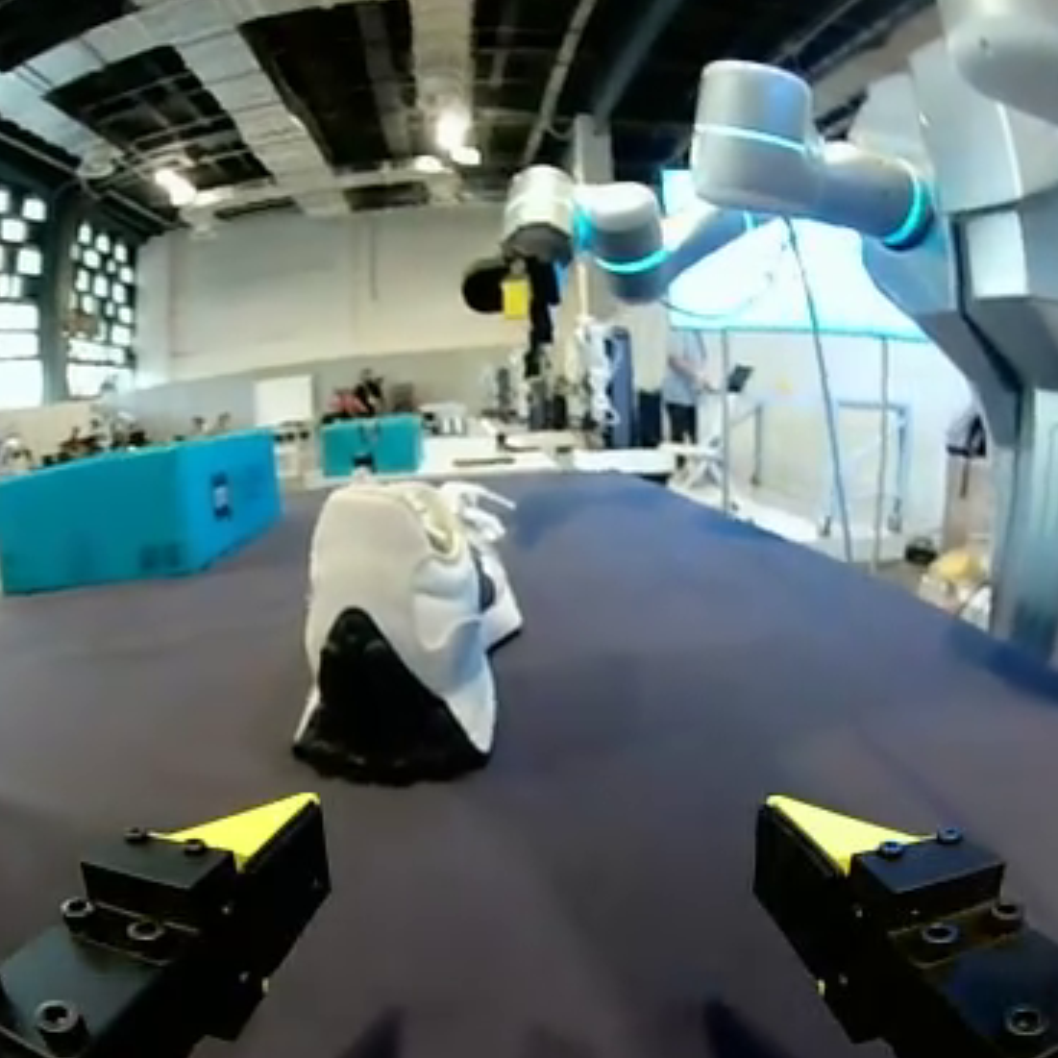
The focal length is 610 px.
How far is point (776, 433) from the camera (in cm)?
411.7
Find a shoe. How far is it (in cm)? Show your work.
Position in the image: (399, 699)
Edges: (391, 783), (414, 487)
Apparent size = sqrt((414 - 391)**2 + (783 - 487)**2) = 297 px
True size ~ 12.6 cm
Depth = focal length * true size / apparent size = 610 * 12.6 / 297 = 25.9 cm
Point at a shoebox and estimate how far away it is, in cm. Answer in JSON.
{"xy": [387, 445], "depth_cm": 172.7}
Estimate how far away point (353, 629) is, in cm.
22.6
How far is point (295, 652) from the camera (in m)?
0.380
